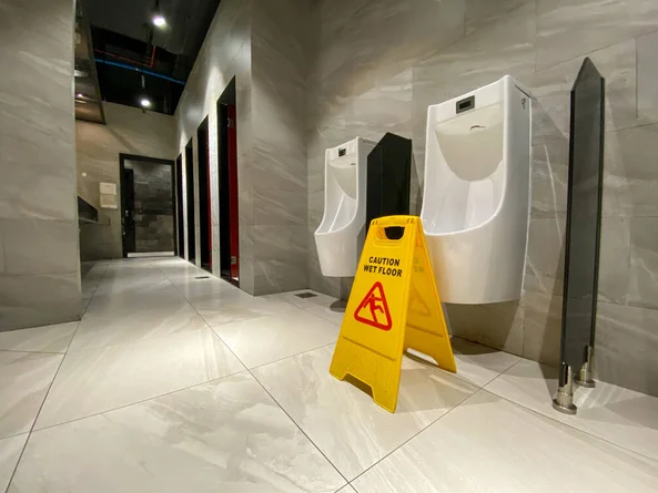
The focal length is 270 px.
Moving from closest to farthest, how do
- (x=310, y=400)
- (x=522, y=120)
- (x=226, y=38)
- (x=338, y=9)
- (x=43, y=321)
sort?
(x=310, y=400) → (x=522, y=120) → (x=43, y=321) → (x=338, y=9) → (x=226, y=38)

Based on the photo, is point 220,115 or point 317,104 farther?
point 220,115

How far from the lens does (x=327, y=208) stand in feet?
7.35

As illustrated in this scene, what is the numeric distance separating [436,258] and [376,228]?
0.29 metres

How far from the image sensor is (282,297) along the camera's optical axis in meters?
2.56

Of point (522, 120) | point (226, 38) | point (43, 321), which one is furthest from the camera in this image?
point (226, 38)

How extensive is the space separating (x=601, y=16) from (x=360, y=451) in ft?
6.25

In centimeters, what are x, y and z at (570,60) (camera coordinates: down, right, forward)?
(-84, 109, 122)

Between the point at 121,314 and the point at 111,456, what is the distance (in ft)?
5.30

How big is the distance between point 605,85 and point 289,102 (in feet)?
7.70

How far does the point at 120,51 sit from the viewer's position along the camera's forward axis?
4426mm

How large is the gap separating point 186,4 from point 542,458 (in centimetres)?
511

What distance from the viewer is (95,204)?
541cm

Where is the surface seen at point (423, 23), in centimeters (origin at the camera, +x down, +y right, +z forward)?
(-144, 61, 176)

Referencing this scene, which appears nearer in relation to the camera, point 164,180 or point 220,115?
point 220,115

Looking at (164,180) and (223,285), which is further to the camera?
(164,180)

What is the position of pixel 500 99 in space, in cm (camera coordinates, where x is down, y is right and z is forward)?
(-64, 75, 118)

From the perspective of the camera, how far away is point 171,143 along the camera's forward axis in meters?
6.11

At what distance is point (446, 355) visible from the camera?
1.20m

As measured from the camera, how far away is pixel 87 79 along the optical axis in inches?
152

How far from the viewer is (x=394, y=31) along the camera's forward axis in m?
1.93

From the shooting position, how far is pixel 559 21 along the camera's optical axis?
1.24 meters

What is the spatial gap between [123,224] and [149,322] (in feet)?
16.4
